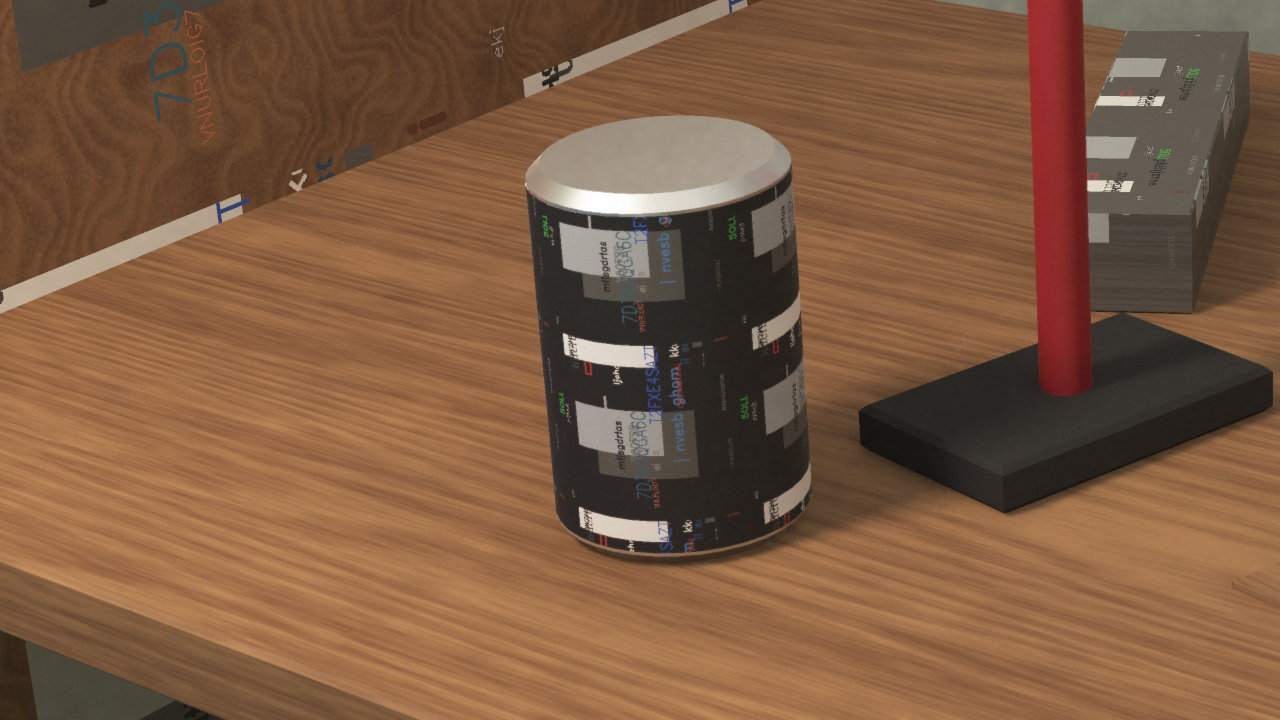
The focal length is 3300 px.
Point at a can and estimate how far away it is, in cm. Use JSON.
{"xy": [671, 336], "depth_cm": 89.6}
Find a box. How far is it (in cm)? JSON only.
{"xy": [1163, 165], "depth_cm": 109.6}
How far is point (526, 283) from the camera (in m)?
1.14
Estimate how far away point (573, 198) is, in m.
0.89
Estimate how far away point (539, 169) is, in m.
0.91
